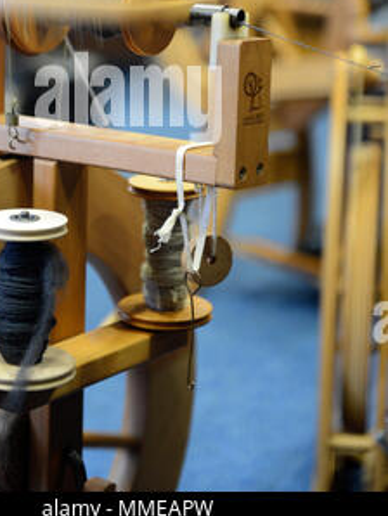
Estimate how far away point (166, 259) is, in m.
1.162
